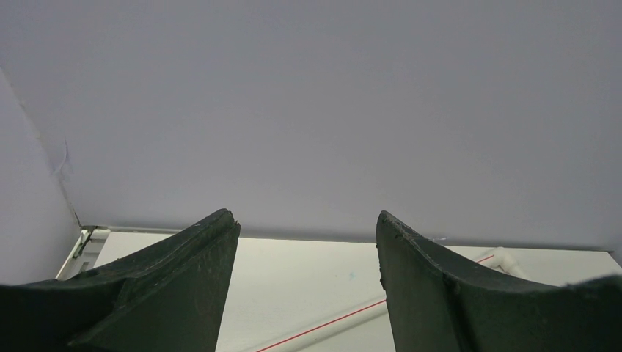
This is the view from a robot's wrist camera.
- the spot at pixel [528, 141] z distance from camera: 517 millimetres
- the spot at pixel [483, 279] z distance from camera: 71 millimetres
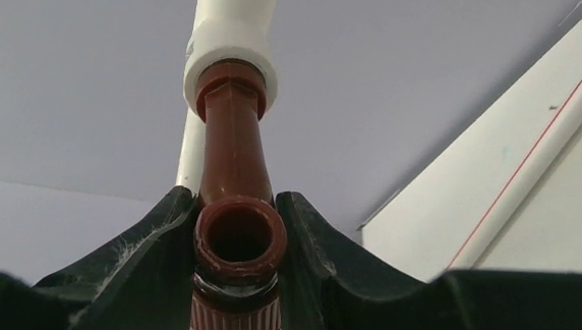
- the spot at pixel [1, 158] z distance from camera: 775 millimetres
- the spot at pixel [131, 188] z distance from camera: 863 millimetres
